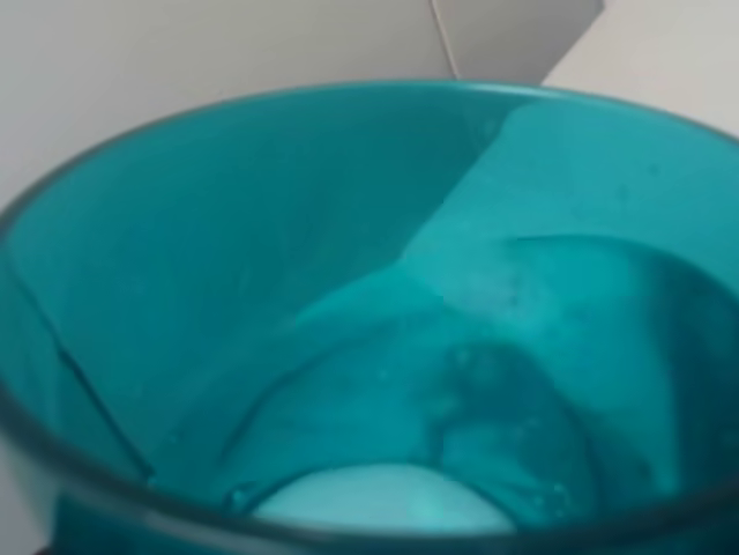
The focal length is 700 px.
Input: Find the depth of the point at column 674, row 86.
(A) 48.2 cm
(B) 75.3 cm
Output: A
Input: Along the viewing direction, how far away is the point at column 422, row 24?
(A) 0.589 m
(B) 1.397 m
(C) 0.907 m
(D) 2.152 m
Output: A
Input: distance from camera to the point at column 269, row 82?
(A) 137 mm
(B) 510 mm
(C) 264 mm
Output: B
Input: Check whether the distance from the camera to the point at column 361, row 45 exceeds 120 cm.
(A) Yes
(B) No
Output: B
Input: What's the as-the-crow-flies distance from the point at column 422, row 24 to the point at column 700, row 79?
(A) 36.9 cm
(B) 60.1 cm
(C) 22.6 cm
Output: C
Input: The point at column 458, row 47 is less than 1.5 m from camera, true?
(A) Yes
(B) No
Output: A
